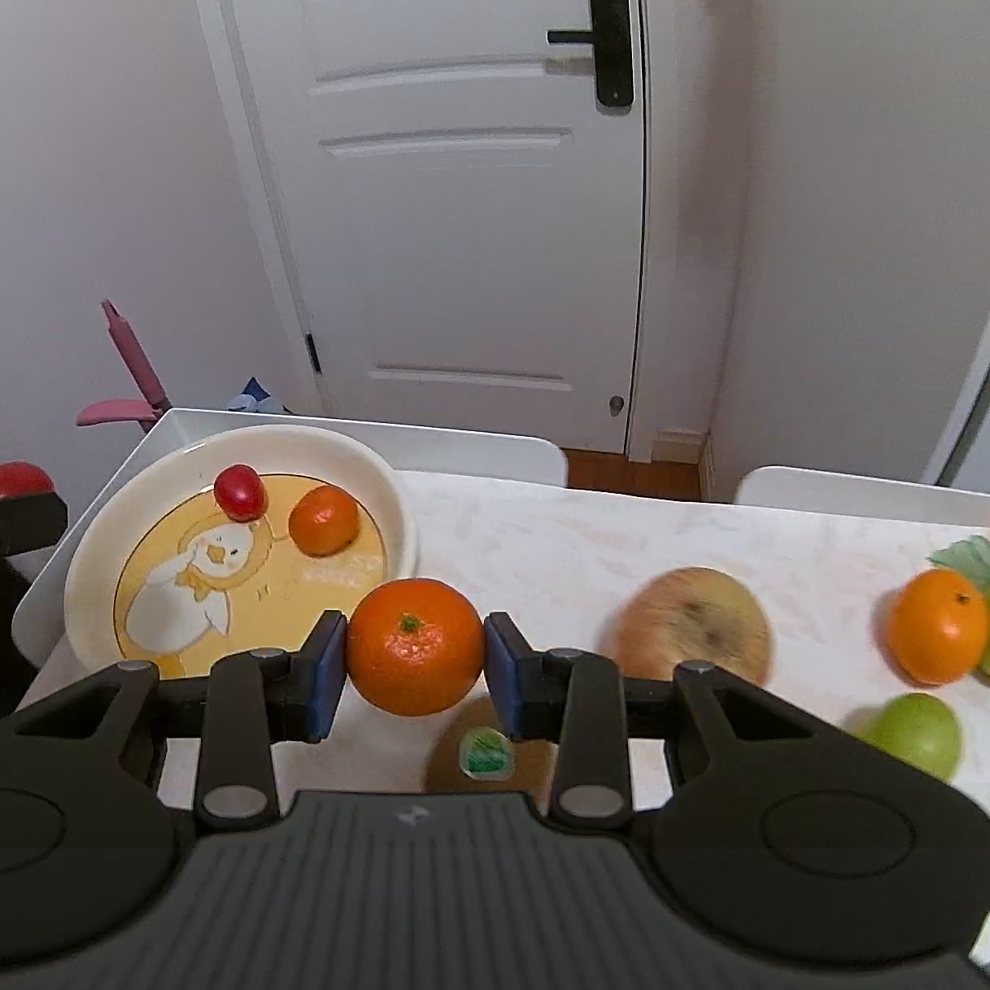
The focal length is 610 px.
The real-world width of the cherry tomato is close to 0.030 m.
The z-distance from the camera to the floral tablecloth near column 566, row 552 is 0.319 m.
Depth-wise, of the cherry tomato and the kiwi, the nearer is the kiwi.
Seen from the camera, of the pink handle and the small orange fruit the further one is the pink handle.
In terms of distance to the camera, between the big reddish apple and the small mandarin the larger belongs to the big reddish apple.
The real width of the small orange fruit is roughly 0.037 m.
